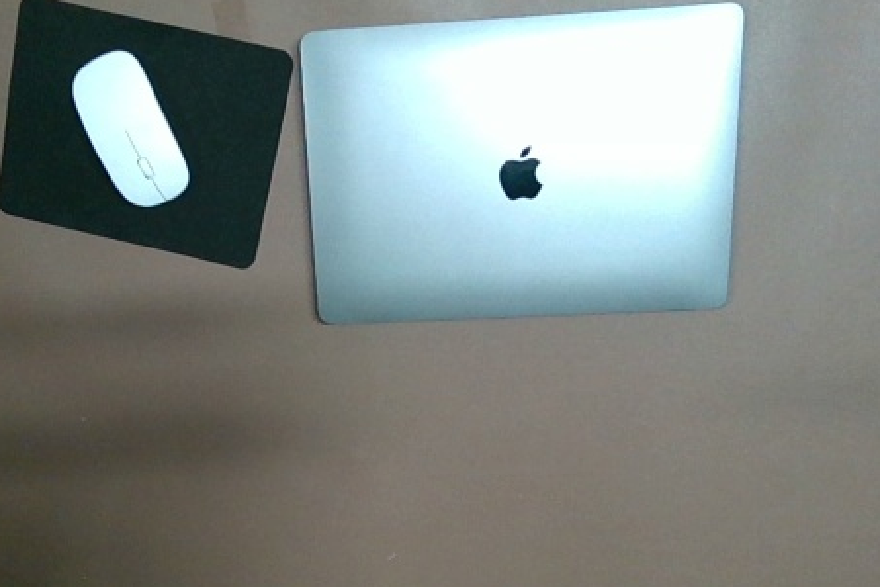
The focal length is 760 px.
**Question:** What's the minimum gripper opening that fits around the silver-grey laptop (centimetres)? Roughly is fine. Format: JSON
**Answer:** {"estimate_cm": 21}

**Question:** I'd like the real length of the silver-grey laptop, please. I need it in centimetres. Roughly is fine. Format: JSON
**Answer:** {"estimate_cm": 30}

